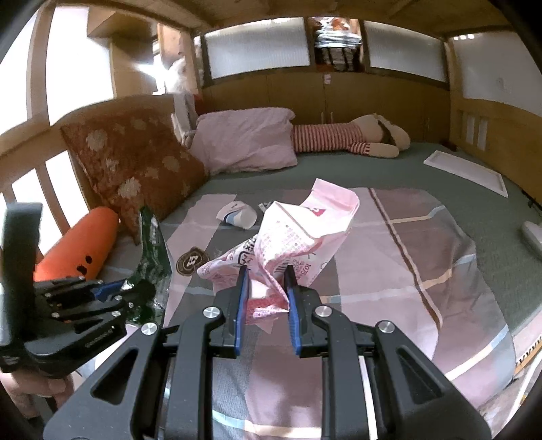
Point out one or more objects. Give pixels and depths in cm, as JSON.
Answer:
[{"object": "crumpled pink wrapper", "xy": [298, 234], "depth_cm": 12.0}, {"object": "patchwork blanket", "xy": [389, 257], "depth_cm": 35.2}]

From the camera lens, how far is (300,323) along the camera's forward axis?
76 millimetres

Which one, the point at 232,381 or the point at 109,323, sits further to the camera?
the point at 232,381

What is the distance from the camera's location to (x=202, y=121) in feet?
3.069

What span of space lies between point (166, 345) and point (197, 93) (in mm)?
1486

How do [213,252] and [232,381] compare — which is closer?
[232,381]

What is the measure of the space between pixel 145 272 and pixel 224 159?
0.749 meters

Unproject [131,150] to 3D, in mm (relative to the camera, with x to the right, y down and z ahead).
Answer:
(-431, -218, 526)

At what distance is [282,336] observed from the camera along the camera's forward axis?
0.260m

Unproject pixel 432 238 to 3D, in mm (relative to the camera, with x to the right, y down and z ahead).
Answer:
(369, 42, 363)

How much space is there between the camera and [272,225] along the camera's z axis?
129 millimetres

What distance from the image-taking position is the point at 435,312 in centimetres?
22.4

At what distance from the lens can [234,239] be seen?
47.3cm

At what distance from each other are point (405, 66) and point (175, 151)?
5.154 feet

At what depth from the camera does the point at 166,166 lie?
1.987ft

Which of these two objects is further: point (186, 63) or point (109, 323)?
point (186, 63)

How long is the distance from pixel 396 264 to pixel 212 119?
1.001m

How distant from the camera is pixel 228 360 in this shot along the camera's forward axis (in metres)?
0.231
